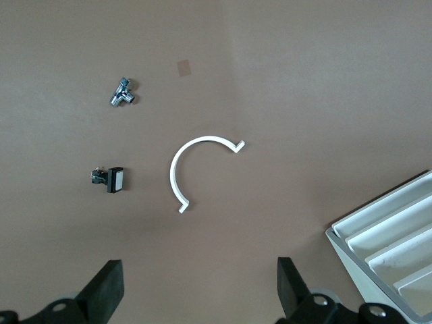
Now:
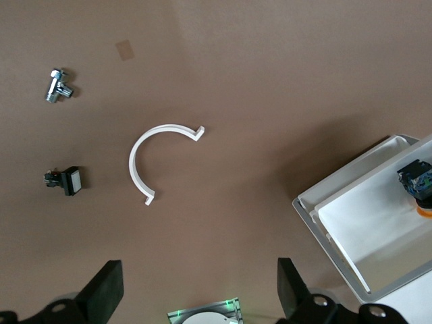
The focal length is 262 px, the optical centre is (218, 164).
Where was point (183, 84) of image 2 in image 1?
[229, 101]
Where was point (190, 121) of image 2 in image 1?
[232, 134]
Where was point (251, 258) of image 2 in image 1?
hidden
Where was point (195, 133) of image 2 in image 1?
[235, 146]
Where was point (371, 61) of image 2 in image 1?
[407, 94]
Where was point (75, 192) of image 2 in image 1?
[117, 190]
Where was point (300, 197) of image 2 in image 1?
[334, 226]
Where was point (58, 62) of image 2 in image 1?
[127, 73]
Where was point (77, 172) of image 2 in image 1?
[122, 172]
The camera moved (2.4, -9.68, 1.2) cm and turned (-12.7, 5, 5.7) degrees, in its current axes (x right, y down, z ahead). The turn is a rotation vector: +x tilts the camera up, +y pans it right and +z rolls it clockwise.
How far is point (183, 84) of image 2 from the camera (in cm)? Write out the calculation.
Match in image 1: (229, 101)
Lens distortion: small
Corrected for the turn = (229, 101) rotated by (12.7, -5, -5.7) degrees = (196, 35)
Parallax in y = 35 - 84 = -49 px
Pixels from centre = 35 - 164 = -129 px
Depth = (focal length * move down - pixels from centre * move ahead) / parallax = (262 * (-9.68) - (-129) * 1.2) / (-49) = (-2536.16 - (-154.8)) / (-49) = -2381.36 / (-49) = 48.6 cm
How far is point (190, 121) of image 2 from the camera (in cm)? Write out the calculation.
Match in image 1: (232, 134)
Lens distortion: small
Corrected for the turn = (232, 134) rotated by (12.7, -5, -5.7) degrees = (203, 73)
Parallax in y = 73 - 121 = -48 px
Pixels from centre = 73 - 164 = -91 px
Depth = (focal length * move down - pixels from centre * move ahead) / parallax = (262 * (-9.68) - (-91) * 1.2) / (-48) = (-2536.16 - (-109.2)) / (-48) = -2426.96 / (-48) = 50.6 cm
